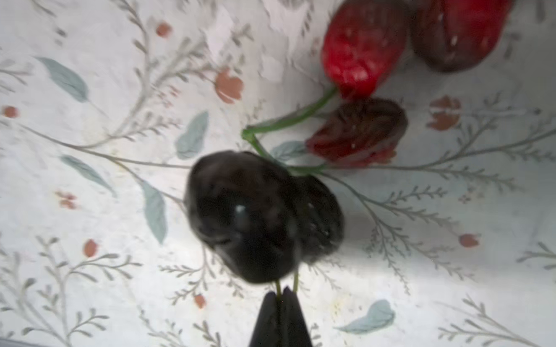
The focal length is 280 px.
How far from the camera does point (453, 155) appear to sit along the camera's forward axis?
104 millimetres

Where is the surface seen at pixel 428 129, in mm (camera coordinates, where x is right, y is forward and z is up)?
(55, 102, 16)

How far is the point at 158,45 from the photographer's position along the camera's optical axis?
0.358 feet

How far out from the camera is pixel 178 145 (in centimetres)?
12.2

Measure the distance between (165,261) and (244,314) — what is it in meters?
0.046

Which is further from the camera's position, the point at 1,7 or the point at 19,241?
the point at 19,241

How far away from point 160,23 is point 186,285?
11.3 centimetres

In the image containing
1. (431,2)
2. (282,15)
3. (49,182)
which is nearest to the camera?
(431,2)

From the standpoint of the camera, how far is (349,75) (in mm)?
78

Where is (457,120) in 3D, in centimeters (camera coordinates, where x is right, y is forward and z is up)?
(6.5, 10.0, 1.8)

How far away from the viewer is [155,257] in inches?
5.65

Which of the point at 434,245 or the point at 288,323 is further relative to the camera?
the point at 434,245

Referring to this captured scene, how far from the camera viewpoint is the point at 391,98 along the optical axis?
0.101 m

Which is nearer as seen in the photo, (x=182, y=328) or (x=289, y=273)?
(x=289, y=273)

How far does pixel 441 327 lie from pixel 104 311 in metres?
0.169

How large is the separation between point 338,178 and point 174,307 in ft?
0.348

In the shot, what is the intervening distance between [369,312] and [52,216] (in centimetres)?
16.0

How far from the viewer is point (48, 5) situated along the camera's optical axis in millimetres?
111

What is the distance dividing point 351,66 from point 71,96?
0.121 meters

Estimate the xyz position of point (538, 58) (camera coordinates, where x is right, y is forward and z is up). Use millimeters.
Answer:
(86, 89, 36)

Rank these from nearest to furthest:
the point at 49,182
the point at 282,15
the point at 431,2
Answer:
1. the point at 431,2
2. the point at 282,15
3. the point at 49,182

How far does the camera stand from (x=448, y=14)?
69mm

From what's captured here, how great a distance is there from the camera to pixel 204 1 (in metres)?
0.101
